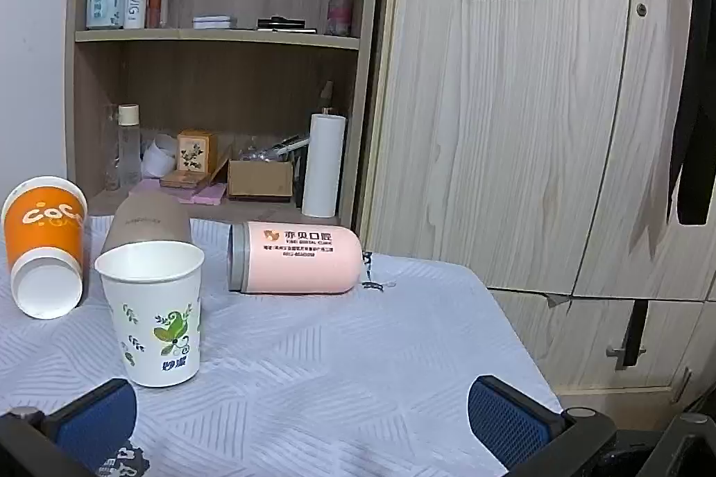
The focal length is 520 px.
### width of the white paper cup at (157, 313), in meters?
About 0.054 meters across.

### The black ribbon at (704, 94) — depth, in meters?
0.552 meters.

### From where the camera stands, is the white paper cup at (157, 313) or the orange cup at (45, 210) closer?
The white paper cup is closer.

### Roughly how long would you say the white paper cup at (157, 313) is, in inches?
Looks like 3.8 inches.

